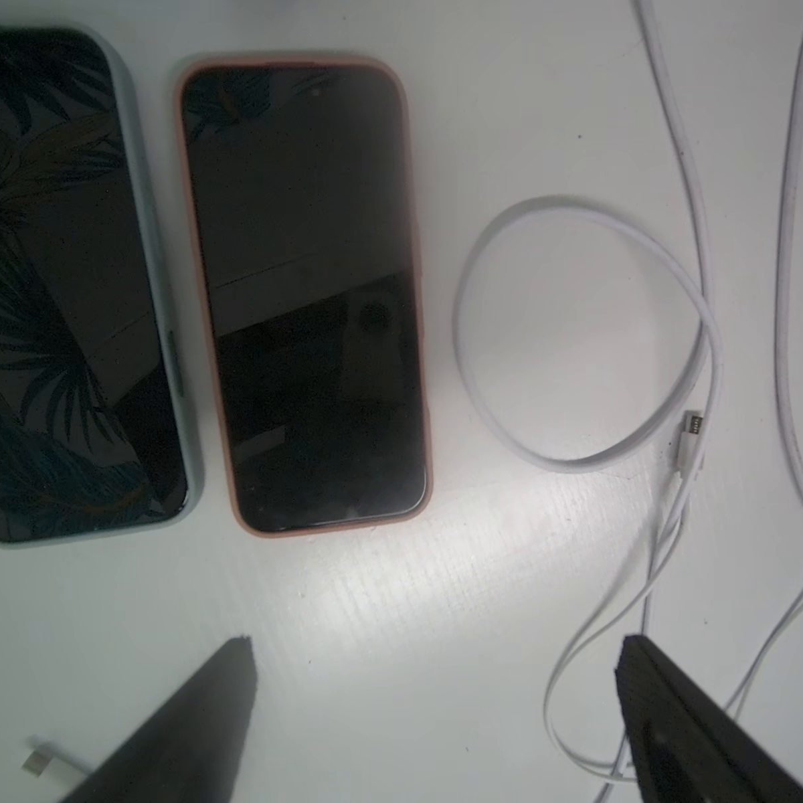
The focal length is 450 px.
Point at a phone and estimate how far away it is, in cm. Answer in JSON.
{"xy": [295, 138], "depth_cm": 14.6}
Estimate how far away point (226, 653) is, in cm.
8.6
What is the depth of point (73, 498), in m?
0.151
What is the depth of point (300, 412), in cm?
16.1
